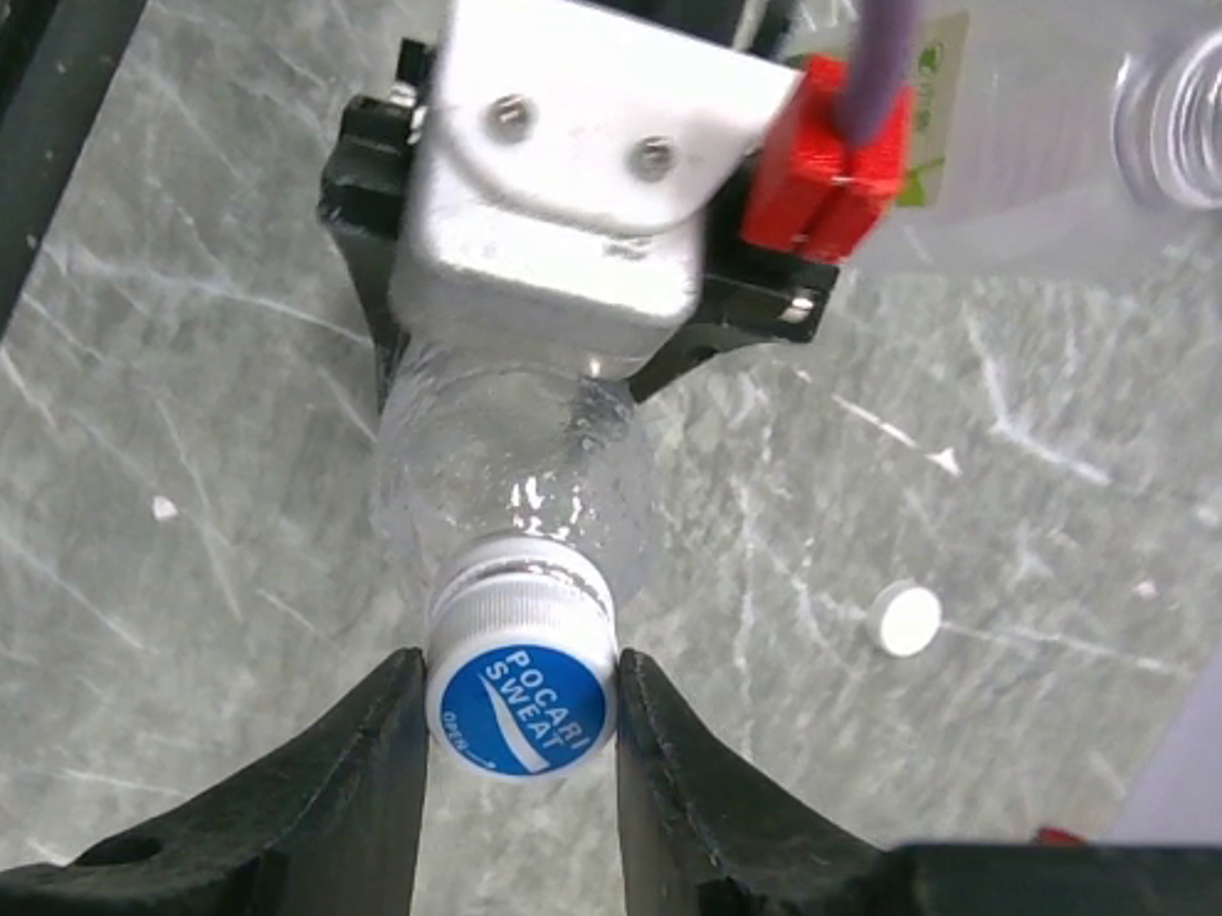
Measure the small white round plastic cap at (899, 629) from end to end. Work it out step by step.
Real size ≈ 4.0 cm
Edges: (887, 653), (921, 587)
Size in the image = √((921 − 887)² + (653 − 587)²) = 74 px
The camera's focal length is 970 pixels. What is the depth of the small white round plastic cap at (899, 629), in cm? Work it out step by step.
Distance = focal length × real size / size in the image = 970 × 4.0 / 74 = 52.4 cm
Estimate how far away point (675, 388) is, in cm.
44.2
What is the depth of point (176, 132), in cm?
34.2
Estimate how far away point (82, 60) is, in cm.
33.0
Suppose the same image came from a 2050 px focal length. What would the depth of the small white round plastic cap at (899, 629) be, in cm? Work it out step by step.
Distance = focal length × real size / size in the image = 2050 × 4.0 / 74 = 110.8 cm
